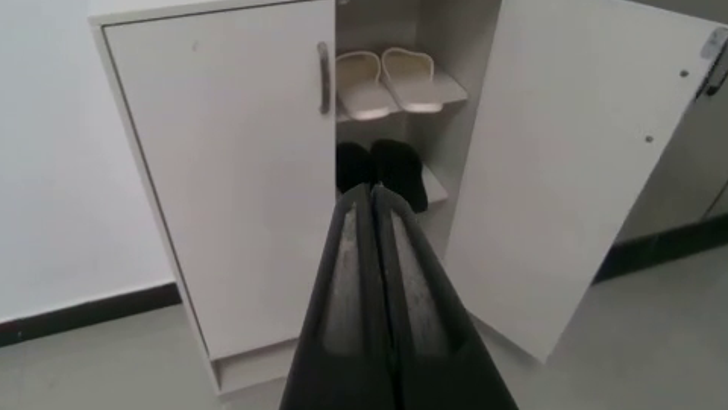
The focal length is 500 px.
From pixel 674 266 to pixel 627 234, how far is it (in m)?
0.326

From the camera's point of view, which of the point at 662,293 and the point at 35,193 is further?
the point at 662,293

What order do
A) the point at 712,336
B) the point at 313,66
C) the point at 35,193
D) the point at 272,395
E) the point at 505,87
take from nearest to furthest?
the point at 313,66 < the point at 505,87 < the point at 35,193 < the point at 272,395 < the point at 712,336

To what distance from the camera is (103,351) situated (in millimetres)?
1151

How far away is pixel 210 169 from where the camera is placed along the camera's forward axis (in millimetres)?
698

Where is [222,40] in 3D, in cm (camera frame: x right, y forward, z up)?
(-17.2, 59.5, 19.7)

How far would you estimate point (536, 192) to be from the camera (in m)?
0.850

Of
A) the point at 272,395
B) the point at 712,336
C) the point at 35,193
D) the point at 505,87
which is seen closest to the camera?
the point at 505,87

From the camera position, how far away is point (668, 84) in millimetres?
641

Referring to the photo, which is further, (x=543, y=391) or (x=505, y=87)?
(x=543, y=391)

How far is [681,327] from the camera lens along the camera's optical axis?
1.329m

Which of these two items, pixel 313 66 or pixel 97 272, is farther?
pixel 97 272

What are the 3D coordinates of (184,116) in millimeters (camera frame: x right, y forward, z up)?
(-234, 634, 114)

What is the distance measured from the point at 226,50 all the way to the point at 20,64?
1.501ft

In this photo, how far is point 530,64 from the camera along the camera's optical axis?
756mm

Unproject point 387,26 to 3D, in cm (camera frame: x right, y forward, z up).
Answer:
(4.2, 101.5, 35.4)

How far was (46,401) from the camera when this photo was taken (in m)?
1.052

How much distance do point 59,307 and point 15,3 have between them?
27.74 inches

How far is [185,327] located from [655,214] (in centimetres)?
121.0

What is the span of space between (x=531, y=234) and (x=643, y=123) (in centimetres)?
27.5

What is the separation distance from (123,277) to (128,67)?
74.0 centimetres

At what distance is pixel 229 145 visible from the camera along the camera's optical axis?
27.03 inches

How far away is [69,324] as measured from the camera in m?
1.172
